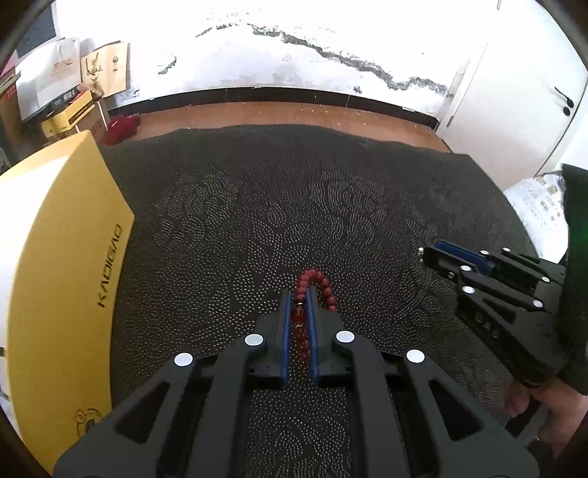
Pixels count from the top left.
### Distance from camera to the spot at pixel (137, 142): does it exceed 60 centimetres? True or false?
false

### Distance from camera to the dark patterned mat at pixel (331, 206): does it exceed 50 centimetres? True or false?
false

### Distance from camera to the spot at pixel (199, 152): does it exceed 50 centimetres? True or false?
false

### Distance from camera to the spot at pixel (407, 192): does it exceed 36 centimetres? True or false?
false

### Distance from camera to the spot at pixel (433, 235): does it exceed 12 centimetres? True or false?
true

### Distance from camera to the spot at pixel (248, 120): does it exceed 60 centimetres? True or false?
true

